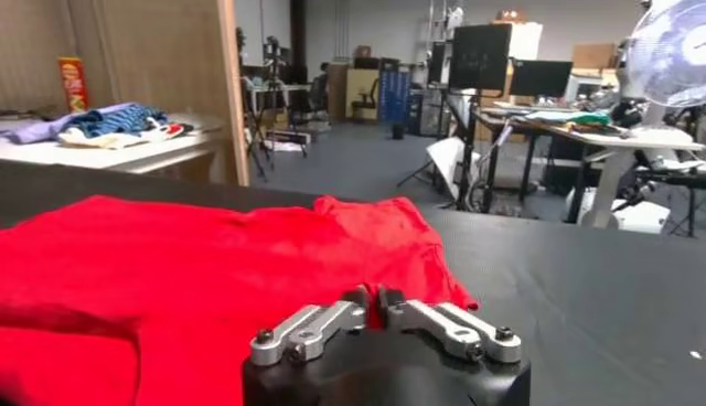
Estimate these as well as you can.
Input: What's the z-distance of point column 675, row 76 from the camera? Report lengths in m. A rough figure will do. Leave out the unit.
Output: 1.14
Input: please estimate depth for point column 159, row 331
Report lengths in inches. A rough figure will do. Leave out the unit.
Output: 11
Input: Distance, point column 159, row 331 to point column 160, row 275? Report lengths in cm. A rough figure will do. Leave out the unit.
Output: 7
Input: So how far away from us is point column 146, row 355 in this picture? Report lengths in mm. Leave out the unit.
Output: 252
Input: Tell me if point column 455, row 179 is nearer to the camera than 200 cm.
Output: no
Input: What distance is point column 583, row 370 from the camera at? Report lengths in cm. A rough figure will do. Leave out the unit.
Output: 25
